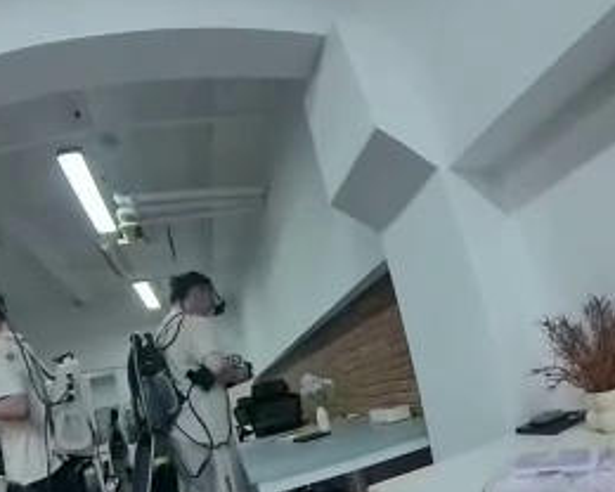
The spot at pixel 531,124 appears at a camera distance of 83 cm.
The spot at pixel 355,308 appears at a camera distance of 207 cm.
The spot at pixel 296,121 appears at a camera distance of 246 cm.
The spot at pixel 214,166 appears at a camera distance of 335 cm.
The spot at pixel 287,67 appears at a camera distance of 140 cm.
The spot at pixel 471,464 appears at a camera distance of 54 cm.
